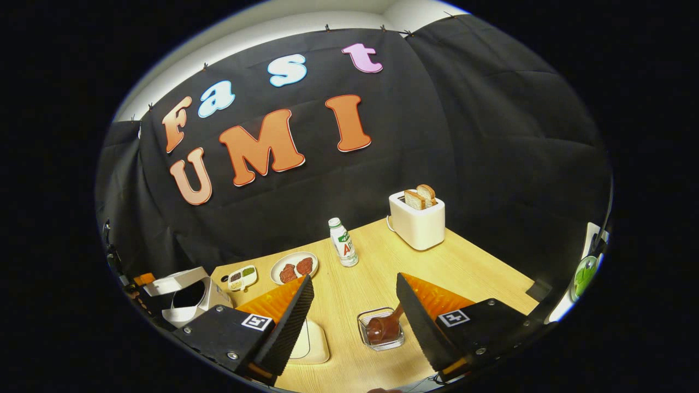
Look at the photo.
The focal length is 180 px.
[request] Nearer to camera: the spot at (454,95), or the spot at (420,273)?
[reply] The spot at (420,273)
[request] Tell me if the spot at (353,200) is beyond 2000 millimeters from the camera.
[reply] No
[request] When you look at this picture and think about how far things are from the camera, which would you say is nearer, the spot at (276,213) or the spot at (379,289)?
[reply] The spot at (379,289)
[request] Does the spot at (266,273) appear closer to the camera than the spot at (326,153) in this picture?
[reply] Yes
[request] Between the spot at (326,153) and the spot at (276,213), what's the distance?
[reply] About 399 millimeters
